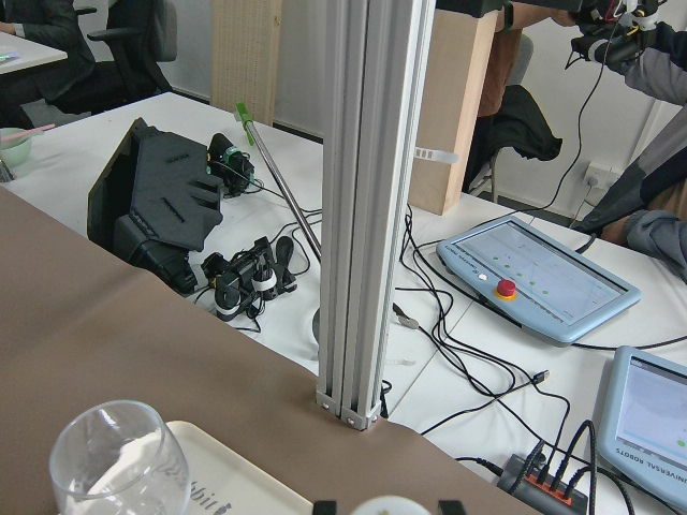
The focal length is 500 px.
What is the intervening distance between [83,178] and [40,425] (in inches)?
29.92

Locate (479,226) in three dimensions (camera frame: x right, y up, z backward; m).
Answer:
(0.266, 0.058, -0.984)

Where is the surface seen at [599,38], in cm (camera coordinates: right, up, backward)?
(49.3, 42.2, -95.7)

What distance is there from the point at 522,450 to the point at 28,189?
3.600ft

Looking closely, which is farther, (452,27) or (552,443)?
(452,27)

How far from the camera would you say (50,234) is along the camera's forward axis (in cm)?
78.1

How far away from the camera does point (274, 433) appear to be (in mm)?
516

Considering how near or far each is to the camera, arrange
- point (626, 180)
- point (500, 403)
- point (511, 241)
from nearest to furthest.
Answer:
point (500, 403) < point (511, 241) < point (626, 180)

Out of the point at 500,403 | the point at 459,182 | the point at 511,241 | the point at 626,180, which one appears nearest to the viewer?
the point at 500,403

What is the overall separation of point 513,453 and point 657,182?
0.801m

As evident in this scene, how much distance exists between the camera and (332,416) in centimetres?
53.3

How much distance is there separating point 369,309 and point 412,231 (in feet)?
2.025

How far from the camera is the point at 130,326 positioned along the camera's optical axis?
63.2 centimetres

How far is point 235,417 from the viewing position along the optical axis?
1.740 ft

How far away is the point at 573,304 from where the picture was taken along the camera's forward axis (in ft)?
2.651

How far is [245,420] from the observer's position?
1.733ft

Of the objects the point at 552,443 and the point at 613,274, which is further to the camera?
the point at 613,274

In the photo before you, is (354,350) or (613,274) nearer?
(354,350)

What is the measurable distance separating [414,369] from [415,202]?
0.466 metres

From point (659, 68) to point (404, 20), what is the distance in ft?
3.673

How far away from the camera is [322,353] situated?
0.497 m

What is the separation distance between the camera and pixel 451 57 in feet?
2.917

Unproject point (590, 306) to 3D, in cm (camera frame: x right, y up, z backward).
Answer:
(40.0, -8.2, -80.7)
